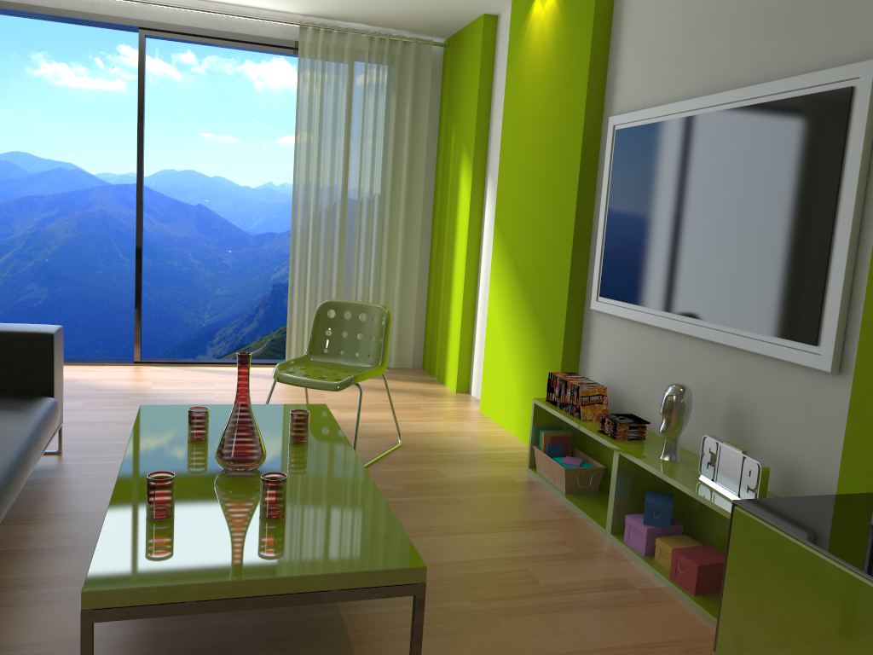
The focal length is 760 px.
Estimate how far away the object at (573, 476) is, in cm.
364.8
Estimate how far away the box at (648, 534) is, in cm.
294.9
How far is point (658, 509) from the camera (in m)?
2.882
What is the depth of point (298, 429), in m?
2.857
